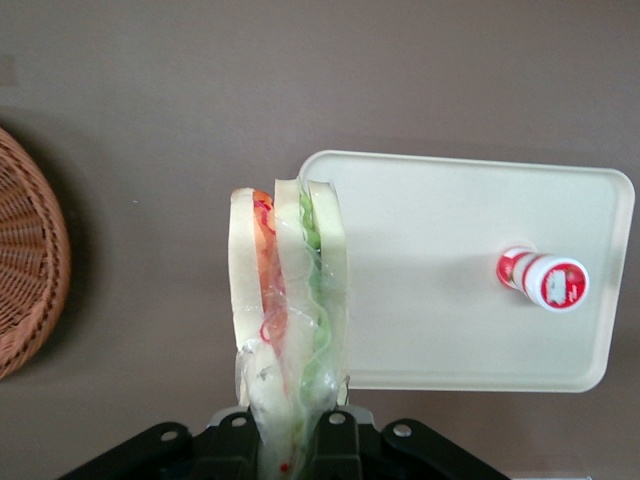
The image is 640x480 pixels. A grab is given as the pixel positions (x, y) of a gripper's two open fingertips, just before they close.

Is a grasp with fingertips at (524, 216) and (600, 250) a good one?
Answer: No

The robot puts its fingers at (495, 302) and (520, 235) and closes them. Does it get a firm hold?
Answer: No

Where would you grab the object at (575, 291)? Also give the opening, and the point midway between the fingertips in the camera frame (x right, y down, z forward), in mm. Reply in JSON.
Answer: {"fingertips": [[528, 311], [558, 244]], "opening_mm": 74, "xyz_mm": [224, 33, 393]}

